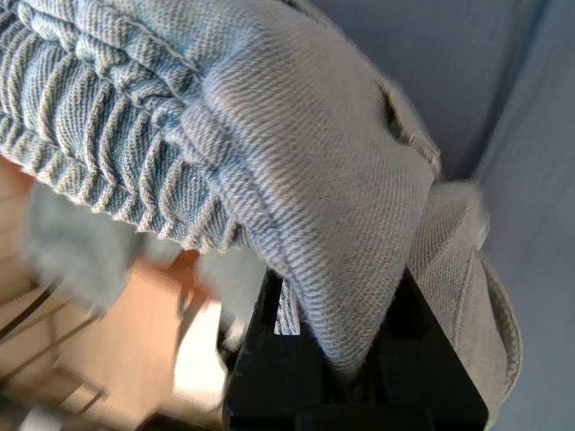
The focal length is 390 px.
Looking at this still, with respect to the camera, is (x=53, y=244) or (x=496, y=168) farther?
(x=53, y=244)

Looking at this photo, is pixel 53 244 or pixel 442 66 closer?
pixel 442 66

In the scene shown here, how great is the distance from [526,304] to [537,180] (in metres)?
0.092

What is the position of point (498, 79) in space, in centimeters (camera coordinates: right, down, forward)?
(12.6, -8.2, 22.5)

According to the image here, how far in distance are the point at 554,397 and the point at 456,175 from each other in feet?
0.621

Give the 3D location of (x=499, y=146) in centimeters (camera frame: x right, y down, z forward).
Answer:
(13.4, -4.3, 23.8)

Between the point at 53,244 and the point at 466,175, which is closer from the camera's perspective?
the point at 466,175

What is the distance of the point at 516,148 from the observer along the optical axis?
234 millimetres

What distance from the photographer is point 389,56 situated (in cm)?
24.6

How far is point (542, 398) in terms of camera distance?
28.7cm

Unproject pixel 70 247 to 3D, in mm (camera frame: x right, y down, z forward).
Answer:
(-214, 32, 383)

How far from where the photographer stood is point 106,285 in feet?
1.273

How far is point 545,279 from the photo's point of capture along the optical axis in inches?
10.03

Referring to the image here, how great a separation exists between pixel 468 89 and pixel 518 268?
0.419ft

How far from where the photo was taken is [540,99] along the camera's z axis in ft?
0.719

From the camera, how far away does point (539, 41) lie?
21.0cm

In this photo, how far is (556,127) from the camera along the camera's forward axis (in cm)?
22.0

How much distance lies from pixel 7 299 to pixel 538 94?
7.191ft

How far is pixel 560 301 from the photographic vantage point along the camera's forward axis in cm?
25.5

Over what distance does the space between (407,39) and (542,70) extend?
80mm

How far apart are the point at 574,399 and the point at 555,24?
0.260 m
